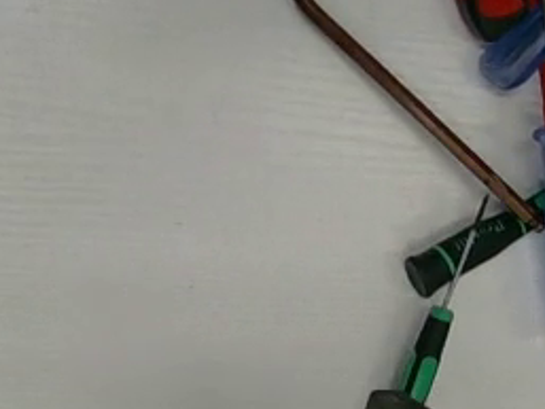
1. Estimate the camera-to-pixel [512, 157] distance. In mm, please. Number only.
355
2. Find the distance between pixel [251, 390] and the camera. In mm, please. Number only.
341
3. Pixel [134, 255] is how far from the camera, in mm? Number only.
322
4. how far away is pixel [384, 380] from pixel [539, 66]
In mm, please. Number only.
139
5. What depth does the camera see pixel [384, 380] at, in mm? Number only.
355
